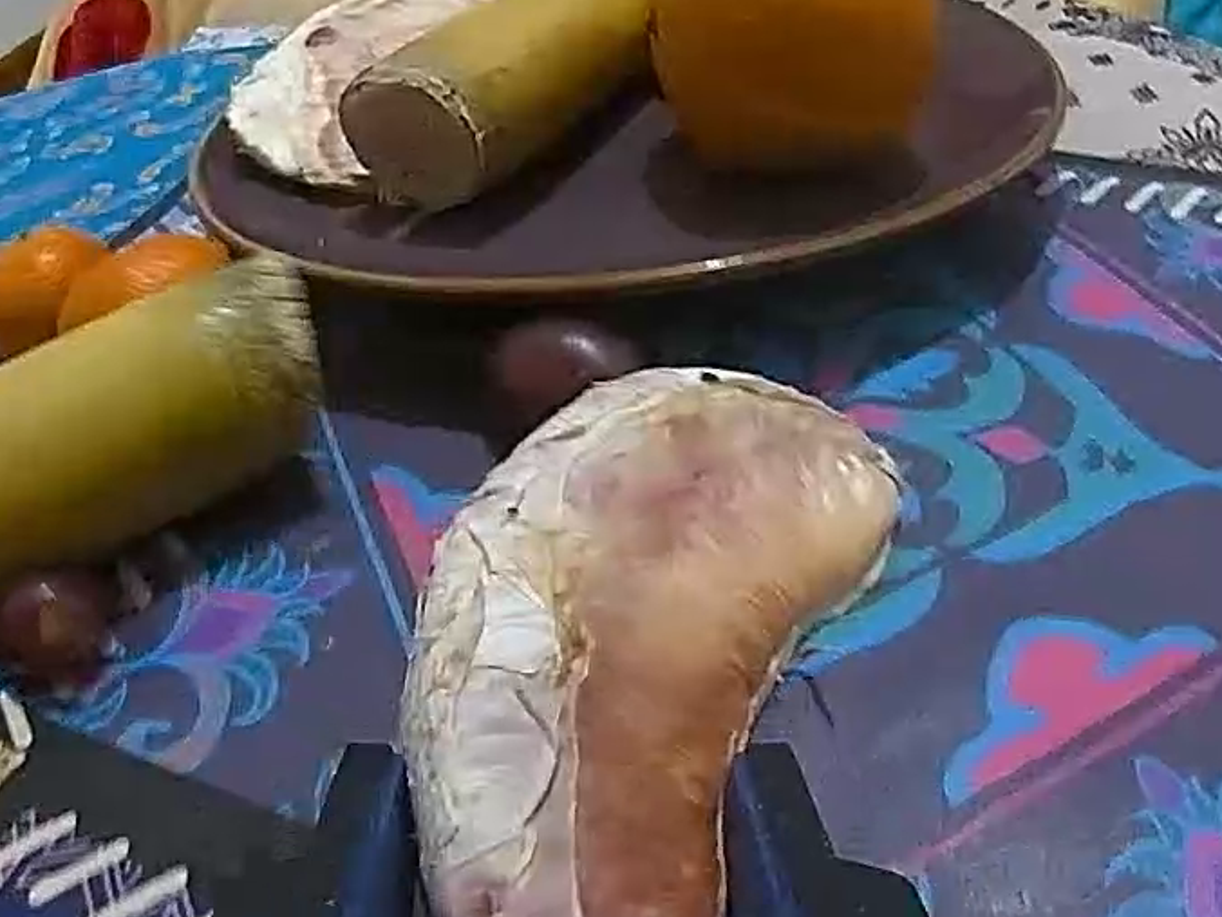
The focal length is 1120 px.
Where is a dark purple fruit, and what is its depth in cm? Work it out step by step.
Position in the image: (545, 362)
Opposite edges: (491, 396), (606, 329)
Size in the image = √((606 - 491)² + (396 - 329)²) = 133 px
Actual size ≈ 2.0 cm
Distance = focal length · actual size / size in the image = 1120 · 2.0 / 133 = 16.8 cm
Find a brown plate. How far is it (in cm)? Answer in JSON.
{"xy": [604, 214], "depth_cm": 21.7}
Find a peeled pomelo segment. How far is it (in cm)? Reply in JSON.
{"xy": [613, 606], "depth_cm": 12.5}
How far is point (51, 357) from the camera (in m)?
0.153
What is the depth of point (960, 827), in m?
0.118
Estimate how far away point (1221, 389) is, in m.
0.162
